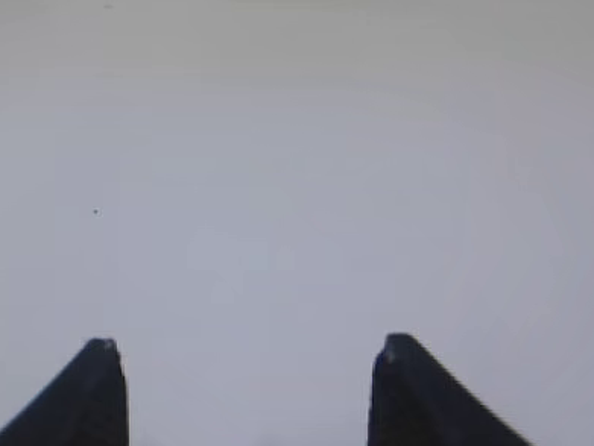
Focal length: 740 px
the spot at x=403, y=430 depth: 10.1 centimetres
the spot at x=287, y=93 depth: 45.7 centimetres
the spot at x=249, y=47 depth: 48.3 centimetres
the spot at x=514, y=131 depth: 43.7 centimetres
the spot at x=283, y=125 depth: 44.0 centimetres
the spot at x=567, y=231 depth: 39.4 centimetres
